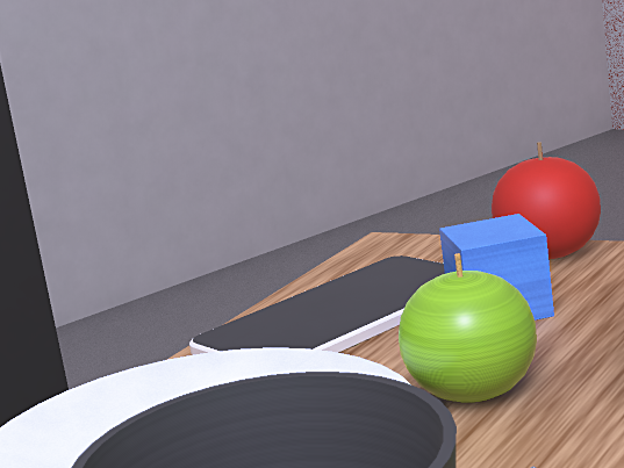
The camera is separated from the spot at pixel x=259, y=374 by 24.1 inches.
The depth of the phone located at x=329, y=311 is 27.3 inches.
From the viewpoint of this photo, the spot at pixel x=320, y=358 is 23.9 inches away.
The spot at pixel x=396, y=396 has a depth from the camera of 12.9 inches.
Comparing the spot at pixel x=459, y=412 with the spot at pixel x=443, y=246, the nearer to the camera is the spot at pixel x=459, y=412.
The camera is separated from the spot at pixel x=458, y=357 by 21.6 inches.
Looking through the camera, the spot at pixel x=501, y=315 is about 21.7 inches away.
